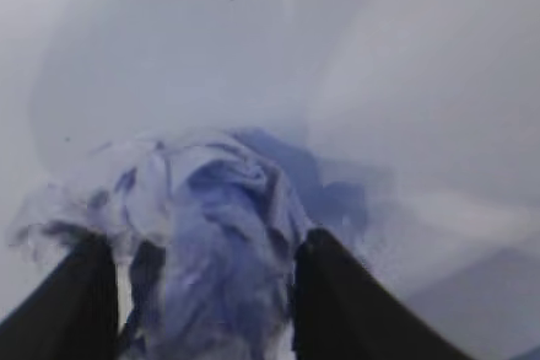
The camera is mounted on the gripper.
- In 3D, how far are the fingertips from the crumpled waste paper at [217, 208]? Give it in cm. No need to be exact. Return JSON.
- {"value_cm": 2}
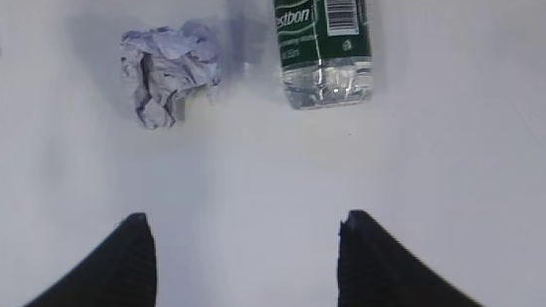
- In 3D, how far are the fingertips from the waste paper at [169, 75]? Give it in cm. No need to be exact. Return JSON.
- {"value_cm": 20}
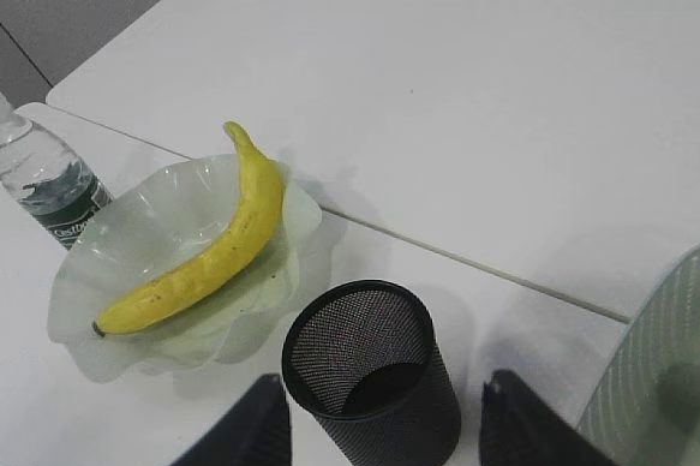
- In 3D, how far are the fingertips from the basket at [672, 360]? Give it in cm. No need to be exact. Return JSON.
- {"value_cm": 29}
